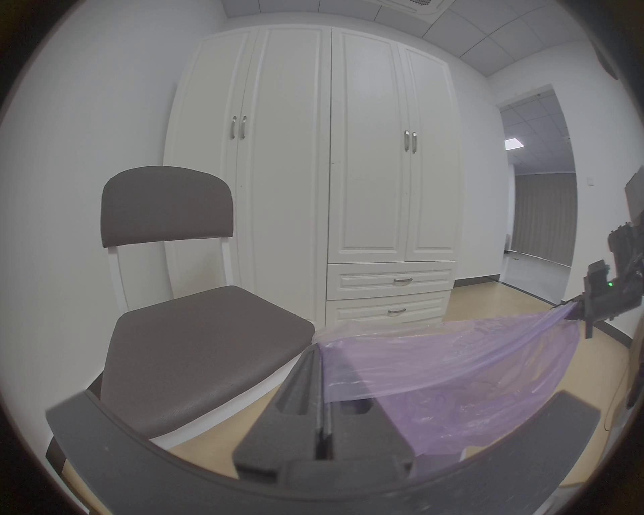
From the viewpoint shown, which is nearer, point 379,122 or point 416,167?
point 379,122

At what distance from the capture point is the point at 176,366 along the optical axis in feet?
0.591

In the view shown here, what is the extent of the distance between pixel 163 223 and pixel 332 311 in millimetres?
766

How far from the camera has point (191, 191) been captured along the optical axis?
1.309ft

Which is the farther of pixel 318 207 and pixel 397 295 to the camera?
pixel 397 295

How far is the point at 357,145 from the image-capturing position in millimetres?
676

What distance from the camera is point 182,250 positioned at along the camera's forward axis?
681mm

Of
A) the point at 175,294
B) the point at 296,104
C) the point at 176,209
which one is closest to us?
the point at 176,209

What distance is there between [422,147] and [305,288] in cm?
91.5

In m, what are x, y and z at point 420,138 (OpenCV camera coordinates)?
(0.500, -0.604, 0.694)

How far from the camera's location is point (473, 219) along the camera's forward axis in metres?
1.444

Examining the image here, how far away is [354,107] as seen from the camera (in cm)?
63.0

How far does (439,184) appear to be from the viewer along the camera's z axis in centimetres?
76.1

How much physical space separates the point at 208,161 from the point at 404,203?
0.911 m

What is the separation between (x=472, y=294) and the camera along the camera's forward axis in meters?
1.389

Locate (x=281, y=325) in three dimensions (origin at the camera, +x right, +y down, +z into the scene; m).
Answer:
(-0.079, 0.133, 0.326)

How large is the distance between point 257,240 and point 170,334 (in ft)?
1.723

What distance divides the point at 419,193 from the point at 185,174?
3.112ft

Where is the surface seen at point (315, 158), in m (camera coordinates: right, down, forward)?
(-0.026, -0.422, 0.671)

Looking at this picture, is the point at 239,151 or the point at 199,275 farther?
the point at 199,275

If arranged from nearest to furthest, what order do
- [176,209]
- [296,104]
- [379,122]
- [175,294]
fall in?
1. [176,209]
2. [296,104]
3. [379,122]
4. [175,294]

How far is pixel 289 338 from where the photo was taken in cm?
28.6

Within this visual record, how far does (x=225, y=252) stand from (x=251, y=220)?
22.9cm
